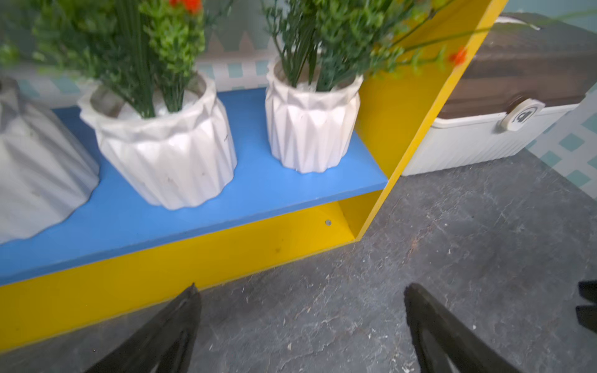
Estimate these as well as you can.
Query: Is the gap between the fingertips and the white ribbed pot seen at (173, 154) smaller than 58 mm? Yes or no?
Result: no
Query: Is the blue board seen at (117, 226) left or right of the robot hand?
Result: left
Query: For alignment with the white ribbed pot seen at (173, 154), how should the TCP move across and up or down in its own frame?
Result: left by 3.5 in, up by 1.5 in
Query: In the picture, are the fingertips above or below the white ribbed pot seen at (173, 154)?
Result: below
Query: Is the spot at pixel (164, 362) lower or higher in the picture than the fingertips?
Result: lower
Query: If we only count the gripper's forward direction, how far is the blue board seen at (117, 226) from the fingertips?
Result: 2.9 in
